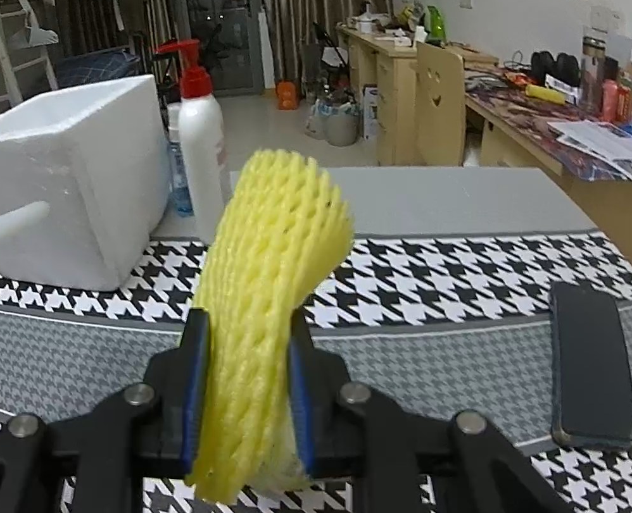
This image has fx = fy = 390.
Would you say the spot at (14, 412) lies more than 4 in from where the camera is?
yes

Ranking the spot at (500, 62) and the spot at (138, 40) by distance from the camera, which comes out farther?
the spot at (138, 40)

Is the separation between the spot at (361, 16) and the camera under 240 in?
yes

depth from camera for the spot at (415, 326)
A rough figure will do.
12 in

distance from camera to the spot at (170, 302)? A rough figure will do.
12 in

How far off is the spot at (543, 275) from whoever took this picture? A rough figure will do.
13 in

